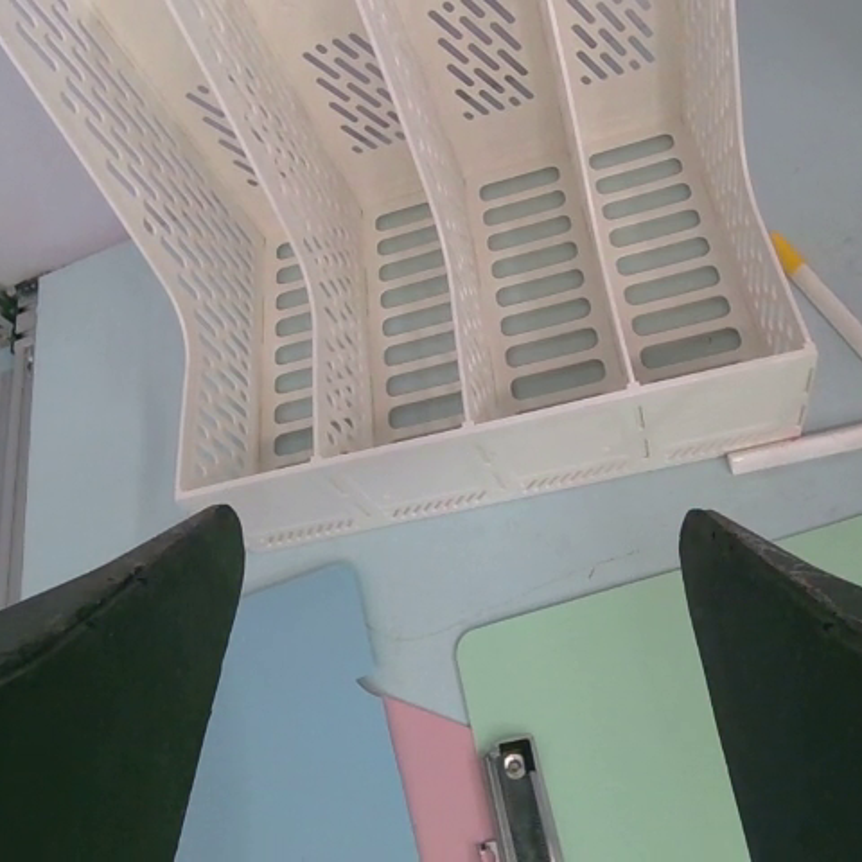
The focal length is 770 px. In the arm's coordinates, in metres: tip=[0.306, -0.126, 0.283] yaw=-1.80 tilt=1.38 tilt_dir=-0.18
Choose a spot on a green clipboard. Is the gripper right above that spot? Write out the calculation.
Green clipboard: pixel (579, 672)
Spot straight below the gripper: (610, 721)
Gap right in the image ≈ -0.014 m
Gap up in the image ≈ 0.024 m
Image right, in the arm's axes = (cos(yaw), sin(yaw)) = (cos(-1.80), sin(-1.80)) = (-0.227, -0.974)
Image up, in the arm's axes = (-sin(yaw), cos(yaw)) = (0.974, -0.227)
Move = gap right * image right + gap up * image up = -0.014 * (-0.227, -0.974) + 0.024 * (0.974, -0.227) = (0.027, 0.008) m
Goal = tip + move = (0.306, -0.126) + (0.027, 0.008) = (0.333, -0.118) m
Length of the move = sqrt(0.027^2 + 0.008^2) = 0.028 m
Lined up (within 0.02 m)? 0.028 >= 0.02, so no
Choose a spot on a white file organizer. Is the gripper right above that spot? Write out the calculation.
White file organizer: pixel (372, 144)
Spot straight below the gripper: (610, 721)
Gap right in the image ≈ -0.117 m
Gap up in the image ≈ 0.368 m
Image right, in the arm's axes = (cos(yaw), sin(yaw)) = (cos(-1.80), sin(-1.80)) = (-0.227, -0.974)
Image up, in the arm's axes = (-sin(yaw), cos(yaw)) = (0.974, -0.227)
Move = gap right * image right + gap up * image up = -0.117 * (-0.227, -0.974) + 0.368 * (0.974, -0.227) = (0.385, 0.030) m
Goal = tip + move = (0.306, -0.126) + (0.385, 0.030) = (0.691, -0.096) m
Length of the move = sqrt(0.385^2 + 0.030^2) = 0.386 m
Lined up (within 0.02 m)? 0.386 >= 0.02, so no
